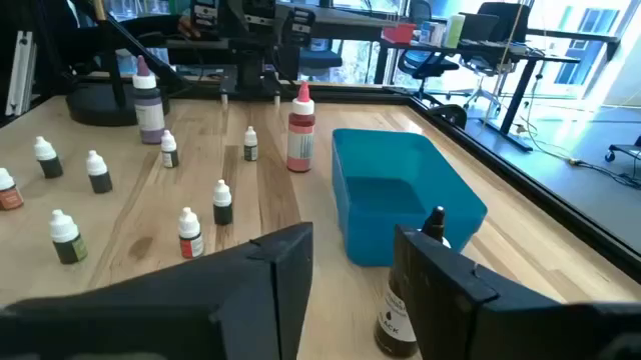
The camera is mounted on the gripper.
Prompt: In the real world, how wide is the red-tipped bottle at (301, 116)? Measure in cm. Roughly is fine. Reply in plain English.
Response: Just about 3 cm.

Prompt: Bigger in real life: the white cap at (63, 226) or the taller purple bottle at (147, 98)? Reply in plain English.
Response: The taller purple bottle.

